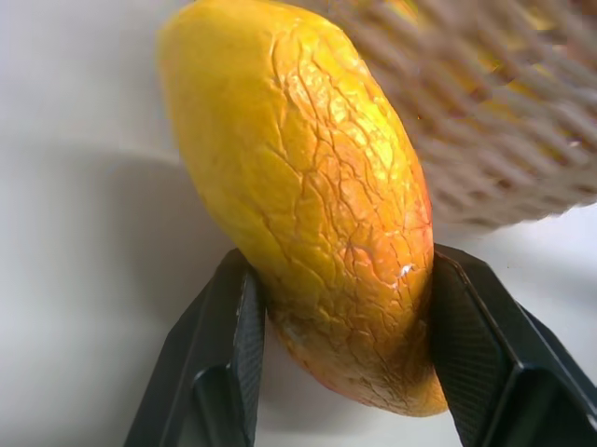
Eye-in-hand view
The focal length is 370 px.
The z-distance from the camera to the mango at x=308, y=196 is 6.3 cm.
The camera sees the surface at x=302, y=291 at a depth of 6.9 cm.
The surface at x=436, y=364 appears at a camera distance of 7.9 cm.
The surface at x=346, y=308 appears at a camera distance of 6.9 cm.
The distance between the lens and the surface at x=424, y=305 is 7.5 cm.
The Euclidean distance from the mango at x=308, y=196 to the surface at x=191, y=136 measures 2.5 cm.
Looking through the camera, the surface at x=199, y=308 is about 6.7 cm away.
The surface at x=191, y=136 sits 6.9 cm from the camera.
